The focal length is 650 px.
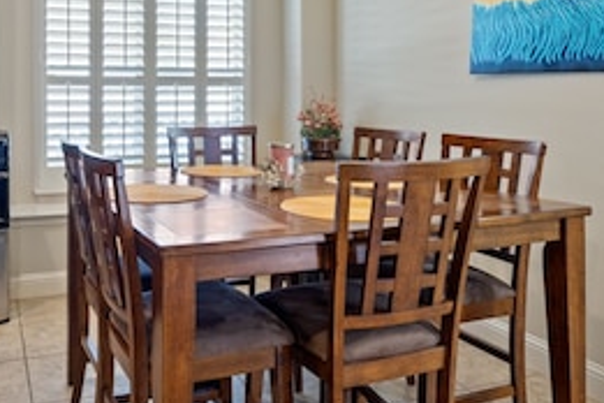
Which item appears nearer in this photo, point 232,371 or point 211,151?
point 232,371

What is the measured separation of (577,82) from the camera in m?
2.95

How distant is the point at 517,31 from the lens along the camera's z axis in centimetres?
313

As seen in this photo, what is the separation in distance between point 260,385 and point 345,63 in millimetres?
2572

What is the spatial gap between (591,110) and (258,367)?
1.90 meters

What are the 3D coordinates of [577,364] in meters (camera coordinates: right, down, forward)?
(0.80, 0.47, 2.24)

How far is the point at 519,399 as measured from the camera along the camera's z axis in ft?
7.97

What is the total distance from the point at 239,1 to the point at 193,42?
456mm

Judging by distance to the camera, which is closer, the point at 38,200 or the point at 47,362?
the point at 47,362

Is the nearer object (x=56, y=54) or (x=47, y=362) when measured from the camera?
(x=47, y=362)

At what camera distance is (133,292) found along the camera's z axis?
1626 mm

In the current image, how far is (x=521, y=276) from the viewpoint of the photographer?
235 cm

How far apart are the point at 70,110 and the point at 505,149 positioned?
2599 millimetres

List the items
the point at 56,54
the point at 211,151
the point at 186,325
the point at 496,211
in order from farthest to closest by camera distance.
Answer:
the point at 56,54 → the point at 211,151 → the point at 496,211 → the point at 186,325

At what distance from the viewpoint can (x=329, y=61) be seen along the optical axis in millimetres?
4427

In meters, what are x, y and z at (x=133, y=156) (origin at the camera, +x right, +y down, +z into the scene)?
(-1.12, -0.30, 4.14)

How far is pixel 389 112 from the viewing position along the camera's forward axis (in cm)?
398

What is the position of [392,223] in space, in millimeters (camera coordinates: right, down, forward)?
(235, 49, 1904)

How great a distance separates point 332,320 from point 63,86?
278cm

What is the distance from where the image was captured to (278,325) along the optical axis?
1874 mm

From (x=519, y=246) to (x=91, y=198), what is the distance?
135 cm

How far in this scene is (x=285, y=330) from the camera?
187 cm

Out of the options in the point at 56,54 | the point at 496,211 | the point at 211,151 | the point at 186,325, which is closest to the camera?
the point at 186,325
